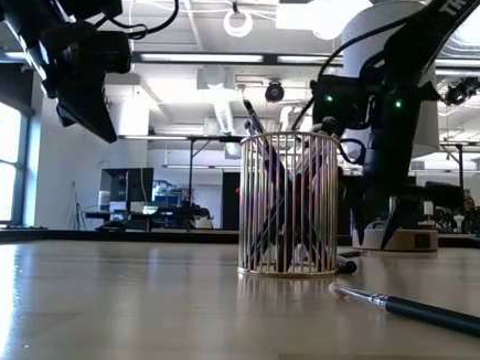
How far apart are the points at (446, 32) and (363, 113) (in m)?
0.130
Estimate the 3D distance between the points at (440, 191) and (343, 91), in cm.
17.1
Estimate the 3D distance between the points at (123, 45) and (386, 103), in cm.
33.2
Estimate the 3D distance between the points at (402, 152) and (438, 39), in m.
0.138
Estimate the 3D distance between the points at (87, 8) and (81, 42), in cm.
12.1
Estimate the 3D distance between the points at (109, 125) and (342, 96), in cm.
28.9
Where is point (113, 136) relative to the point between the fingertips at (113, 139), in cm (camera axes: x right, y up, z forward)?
0.1, 0.3, -0.4
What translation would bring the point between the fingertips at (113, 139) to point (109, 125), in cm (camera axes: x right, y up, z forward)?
-0.2, 1.6, -0.5
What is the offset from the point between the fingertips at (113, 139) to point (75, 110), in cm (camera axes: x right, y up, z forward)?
-3.4, 2.9, -2.4
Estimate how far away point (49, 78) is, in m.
0.420
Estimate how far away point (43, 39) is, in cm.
34.4
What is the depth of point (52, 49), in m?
0.345
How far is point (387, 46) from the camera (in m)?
0.433
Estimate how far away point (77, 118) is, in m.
0.433
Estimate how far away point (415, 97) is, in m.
0.431
